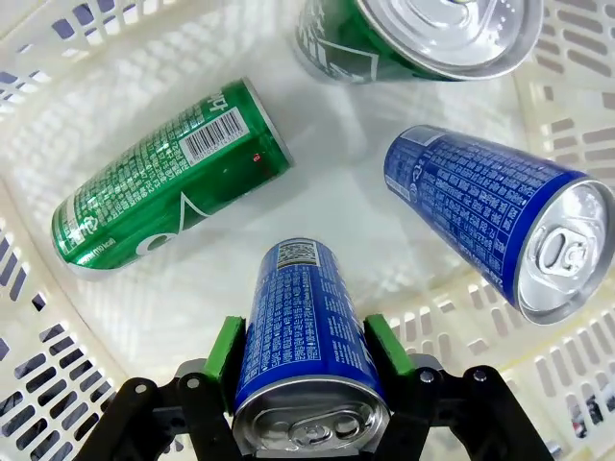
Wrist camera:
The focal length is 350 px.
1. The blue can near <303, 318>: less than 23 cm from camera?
yes
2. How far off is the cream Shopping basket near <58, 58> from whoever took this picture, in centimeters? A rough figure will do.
That's 13 cm.
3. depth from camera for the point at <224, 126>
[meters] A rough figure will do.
0.14 m or so.
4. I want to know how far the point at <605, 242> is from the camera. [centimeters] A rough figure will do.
The point at <605, 242> sits about 9 cm away.
